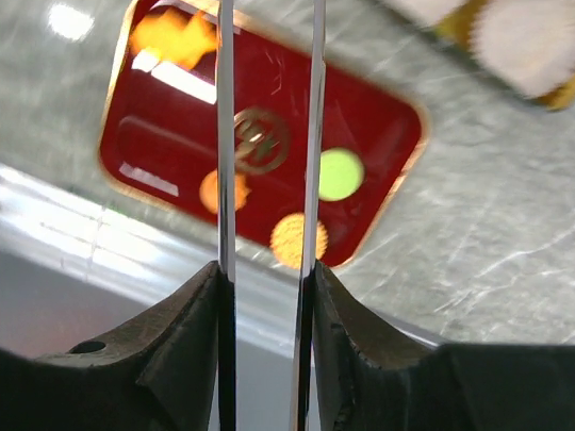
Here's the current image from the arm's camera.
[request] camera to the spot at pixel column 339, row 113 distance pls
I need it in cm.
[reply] I'd estimate 33.7 cm.
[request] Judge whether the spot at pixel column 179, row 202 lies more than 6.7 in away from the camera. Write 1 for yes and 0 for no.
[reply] 1
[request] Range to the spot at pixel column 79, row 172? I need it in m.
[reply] 0.376 m.
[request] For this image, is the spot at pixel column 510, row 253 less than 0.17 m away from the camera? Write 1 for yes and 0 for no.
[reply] 0
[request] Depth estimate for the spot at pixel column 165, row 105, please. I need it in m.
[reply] Roughly 0.341 m from the viewpoint.
